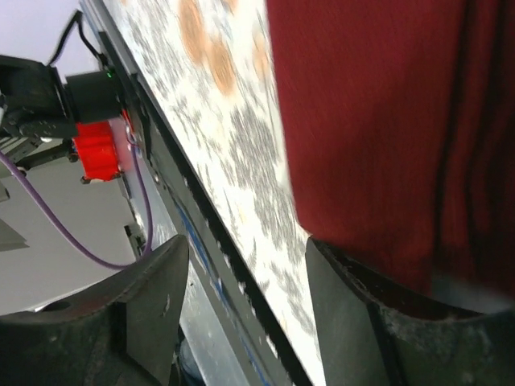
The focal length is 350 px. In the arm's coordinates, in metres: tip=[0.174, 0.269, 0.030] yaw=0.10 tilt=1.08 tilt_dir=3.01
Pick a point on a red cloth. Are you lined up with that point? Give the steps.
Red cloth: at (434, 86)
Where the gripper would land if lowered straight down: (296, 220)
Offset right in the image ≈ 0.045 m
Offset up in the image ≈ 0.077 m
Image right, in the arm's axes = (cos(yaw), sin(yaw)) = (cos(0.10), sin(0.10)) = (0.995, 0.100)
Image up, in the arm's axes = (-sin(yaw), cos(yaw)) = (-0.100, 0.995)
Move = offset right × image right + offset up × image up = 0.045 × (0.995, 0.100) + 0.077 × (-0.100, 0.995) = (0.037, 0.081) m
Target = tip + move = (0.174, 0.269) + (0.037, 0.081) = (0.211, 0.350) m
Length of the move = √(0.037² + 0.081²) = 0.089 m
Lined up (within 0.02 m)? 0.089 ≥ 0.02, so no
